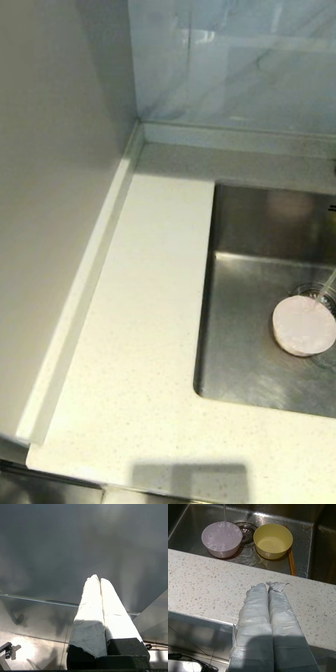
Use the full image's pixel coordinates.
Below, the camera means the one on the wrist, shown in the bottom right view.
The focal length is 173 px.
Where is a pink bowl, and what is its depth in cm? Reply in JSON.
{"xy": [222, 539], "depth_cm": 52.7}
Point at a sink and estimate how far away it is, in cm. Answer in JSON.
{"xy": [190, 525], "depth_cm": 60.1}
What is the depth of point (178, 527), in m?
0.60
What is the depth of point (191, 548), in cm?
55.8
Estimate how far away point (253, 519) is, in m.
0.61
